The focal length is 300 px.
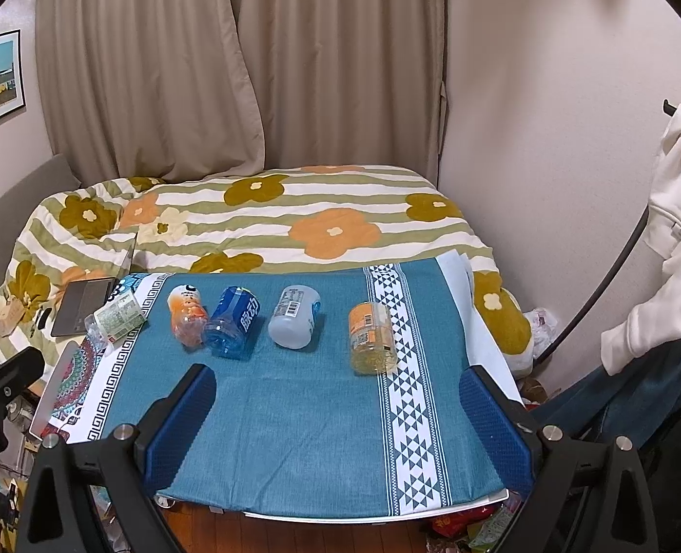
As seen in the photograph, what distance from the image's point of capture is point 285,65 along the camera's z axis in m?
1.158

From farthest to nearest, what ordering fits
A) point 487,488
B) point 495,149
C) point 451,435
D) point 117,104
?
point 117,104
point 495,149
point 451,435
point 487,488

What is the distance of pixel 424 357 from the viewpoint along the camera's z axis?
1.313 ft

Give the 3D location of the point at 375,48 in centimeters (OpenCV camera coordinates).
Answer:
(17.5, -110.9, 113.6)

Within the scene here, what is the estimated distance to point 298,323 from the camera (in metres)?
0.384

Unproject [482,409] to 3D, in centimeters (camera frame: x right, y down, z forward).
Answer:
(5.0, 4.7, 8.9)

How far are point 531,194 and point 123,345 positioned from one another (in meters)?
1.142

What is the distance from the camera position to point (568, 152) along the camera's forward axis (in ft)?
1.984

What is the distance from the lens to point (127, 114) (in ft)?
3.672

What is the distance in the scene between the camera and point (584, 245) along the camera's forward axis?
0.601 meters

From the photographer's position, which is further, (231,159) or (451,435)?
(231,159)

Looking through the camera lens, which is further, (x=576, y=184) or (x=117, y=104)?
(x=117, y=104)

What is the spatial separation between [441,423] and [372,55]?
1515 mm

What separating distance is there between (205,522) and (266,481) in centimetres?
83.6

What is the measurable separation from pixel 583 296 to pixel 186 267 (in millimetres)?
1171

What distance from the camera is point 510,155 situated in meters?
0.887

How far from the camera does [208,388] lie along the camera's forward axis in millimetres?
100

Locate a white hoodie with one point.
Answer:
(675, 225)
